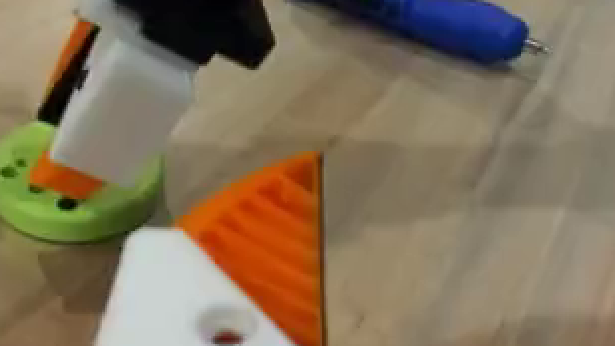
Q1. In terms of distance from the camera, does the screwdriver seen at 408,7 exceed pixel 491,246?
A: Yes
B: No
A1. A

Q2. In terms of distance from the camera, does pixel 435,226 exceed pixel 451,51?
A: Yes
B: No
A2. B

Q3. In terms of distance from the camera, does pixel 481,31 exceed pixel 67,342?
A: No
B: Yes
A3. B

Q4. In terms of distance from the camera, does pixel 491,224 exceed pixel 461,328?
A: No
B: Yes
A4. B

